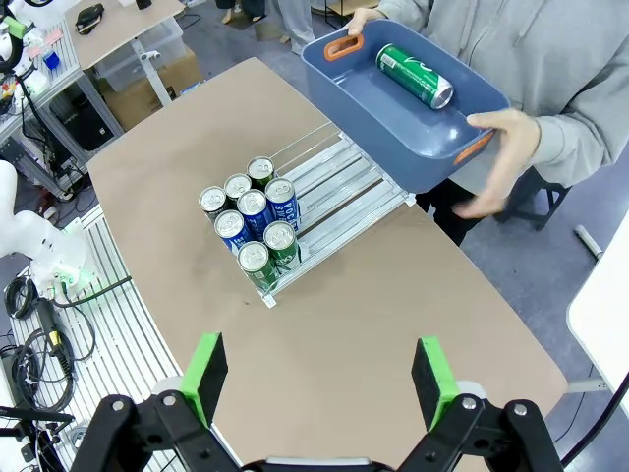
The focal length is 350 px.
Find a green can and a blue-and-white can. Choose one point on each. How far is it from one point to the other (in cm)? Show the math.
Green can: pixel (280, 240), depth ≈ 56.9 cm
Blue-and-white can: pixel (280, 189), depth ≈ 60.6 cm
Offset across the image ≈ 8.9 cm
Depth offset = 60.6 - 56.9 = 3.7 cm
Distance = √(offset across the image² + depth offset²) = √(8.9² + 3.7²) = 9.6 cm
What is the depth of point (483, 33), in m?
0.483
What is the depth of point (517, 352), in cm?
60.1
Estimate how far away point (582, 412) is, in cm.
124.6
